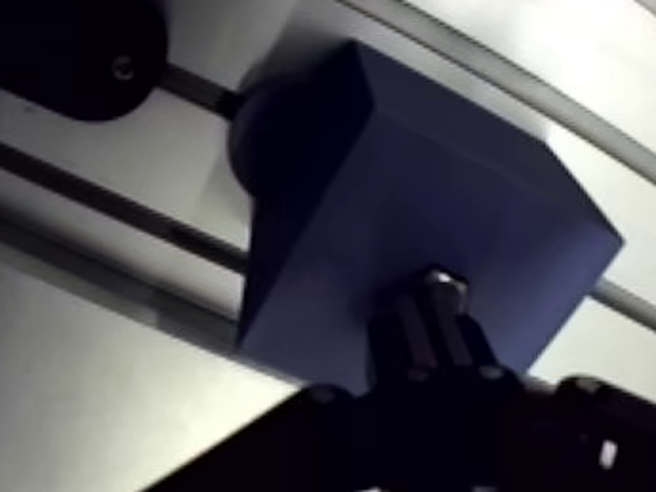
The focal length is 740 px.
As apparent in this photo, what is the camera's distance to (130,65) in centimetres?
21.3

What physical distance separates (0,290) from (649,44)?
0.242m

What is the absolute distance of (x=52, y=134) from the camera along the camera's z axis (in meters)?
0.231

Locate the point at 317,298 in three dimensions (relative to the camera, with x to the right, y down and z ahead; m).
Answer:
(-0.003, 0.013, 0.182)

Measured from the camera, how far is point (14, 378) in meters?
0.264

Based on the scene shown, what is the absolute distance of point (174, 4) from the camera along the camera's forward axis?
0.213m

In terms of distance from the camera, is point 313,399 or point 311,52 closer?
point 313,399

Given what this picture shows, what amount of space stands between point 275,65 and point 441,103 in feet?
0.185

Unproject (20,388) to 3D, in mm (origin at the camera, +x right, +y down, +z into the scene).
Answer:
(-121, 56, 266)

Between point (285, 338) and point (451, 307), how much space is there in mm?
45

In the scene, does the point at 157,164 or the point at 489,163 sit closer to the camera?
the point at 489,163

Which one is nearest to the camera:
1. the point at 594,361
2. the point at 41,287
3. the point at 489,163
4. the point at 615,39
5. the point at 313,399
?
the point at 313,399

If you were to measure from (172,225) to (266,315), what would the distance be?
88mm

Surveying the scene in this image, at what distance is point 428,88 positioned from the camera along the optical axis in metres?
0.208

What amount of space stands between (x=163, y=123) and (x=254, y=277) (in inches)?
2.61

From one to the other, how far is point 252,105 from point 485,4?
0.079m

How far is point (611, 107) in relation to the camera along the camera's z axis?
0.234 meters

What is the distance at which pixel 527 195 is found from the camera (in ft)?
0.568

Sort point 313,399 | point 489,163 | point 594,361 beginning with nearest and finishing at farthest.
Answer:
point 313,399 < point 489,163 < point 594,361

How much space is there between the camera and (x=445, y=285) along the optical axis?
0.579 feet

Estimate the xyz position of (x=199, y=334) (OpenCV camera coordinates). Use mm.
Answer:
(-47, 32, 262)

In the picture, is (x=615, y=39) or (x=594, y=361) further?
(x=594, y=361)

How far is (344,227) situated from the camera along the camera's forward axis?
0.572 ft
